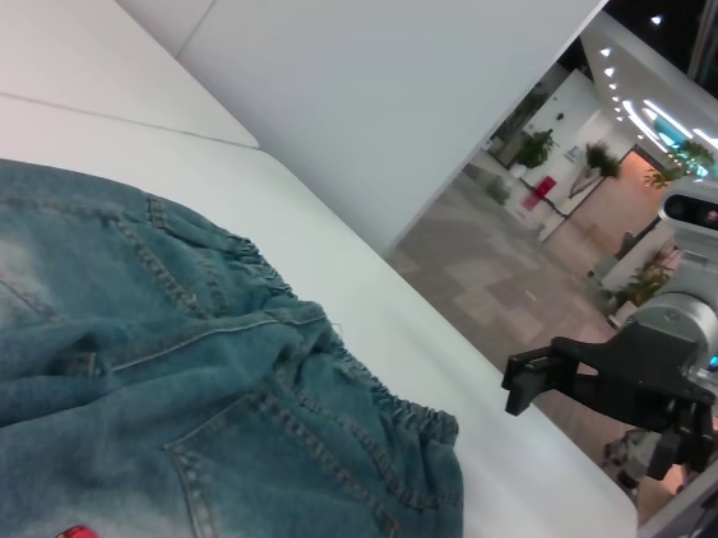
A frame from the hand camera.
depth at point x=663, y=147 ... 502.7 centimetres
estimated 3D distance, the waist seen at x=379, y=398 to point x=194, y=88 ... 56.4 centimetres
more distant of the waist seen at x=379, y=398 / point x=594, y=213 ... Point x=594, y=213
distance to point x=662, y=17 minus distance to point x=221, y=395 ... 456.2 centimetres
